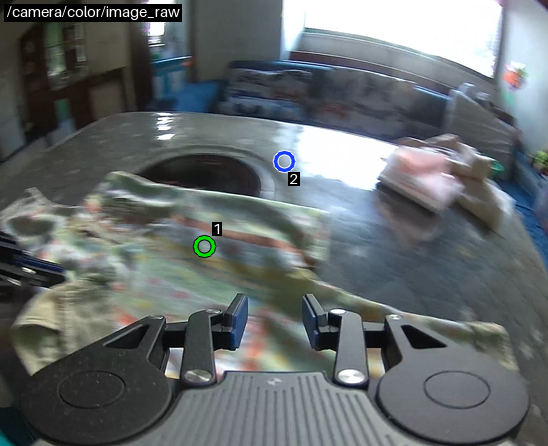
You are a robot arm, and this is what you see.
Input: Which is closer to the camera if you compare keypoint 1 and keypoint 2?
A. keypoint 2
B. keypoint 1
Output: B. keypoint 1
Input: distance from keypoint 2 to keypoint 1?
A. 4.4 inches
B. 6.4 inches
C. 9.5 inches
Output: C. 9.5 inches
